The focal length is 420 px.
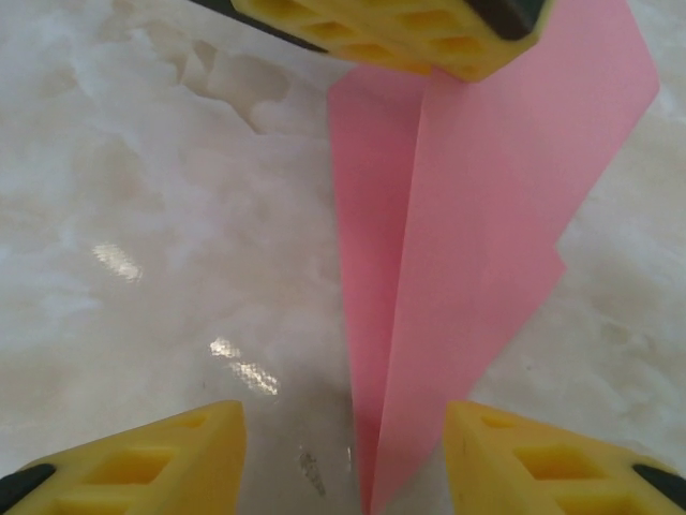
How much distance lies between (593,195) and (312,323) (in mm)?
110

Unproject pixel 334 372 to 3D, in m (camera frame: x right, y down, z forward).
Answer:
(-0.002, 0.031, 0.120)

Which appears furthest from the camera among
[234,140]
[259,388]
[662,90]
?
[662,90]

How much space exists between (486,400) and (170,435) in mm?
87

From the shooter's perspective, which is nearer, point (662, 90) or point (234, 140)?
point (234, 140)

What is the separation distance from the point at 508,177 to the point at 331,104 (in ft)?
0.216

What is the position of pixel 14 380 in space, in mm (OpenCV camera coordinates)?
(-87, 31, 110)

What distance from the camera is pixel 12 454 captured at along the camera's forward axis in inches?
4.11

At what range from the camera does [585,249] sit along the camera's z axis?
0.142m

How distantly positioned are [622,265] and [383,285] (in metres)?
0.084

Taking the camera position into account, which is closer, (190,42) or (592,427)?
(592,427)

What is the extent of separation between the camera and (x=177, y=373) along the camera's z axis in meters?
0.115

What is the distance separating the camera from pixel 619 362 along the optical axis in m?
0.131

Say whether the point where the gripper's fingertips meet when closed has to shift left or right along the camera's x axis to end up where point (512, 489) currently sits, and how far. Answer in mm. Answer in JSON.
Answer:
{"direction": "right", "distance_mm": 23}

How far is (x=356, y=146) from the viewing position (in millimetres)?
144

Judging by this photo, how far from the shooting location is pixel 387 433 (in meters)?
0.116

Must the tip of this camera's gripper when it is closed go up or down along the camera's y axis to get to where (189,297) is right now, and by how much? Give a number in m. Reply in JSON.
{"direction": "up", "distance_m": 0.025}

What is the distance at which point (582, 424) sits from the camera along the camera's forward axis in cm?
12.3

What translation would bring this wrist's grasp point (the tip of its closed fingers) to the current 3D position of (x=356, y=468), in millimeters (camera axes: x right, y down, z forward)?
(3, 20, 19)

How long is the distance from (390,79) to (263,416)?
0.402 feet

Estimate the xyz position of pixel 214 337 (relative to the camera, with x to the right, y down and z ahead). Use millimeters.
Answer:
(-36, 21, 119)

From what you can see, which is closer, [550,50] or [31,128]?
[31,128]

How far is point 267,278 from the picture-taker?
12.6 centimetres

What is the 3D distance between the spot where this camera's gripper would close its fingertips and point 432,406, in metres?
0.036

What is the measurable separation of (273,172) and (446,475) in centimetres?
10.4

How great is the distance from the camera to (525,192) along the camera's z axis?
0.466ft

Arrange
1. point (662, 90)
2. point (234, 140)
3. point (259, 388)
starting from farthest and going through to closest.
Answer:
1. point (662, 90)
2. point (234, 140)
3. point (259, 388)
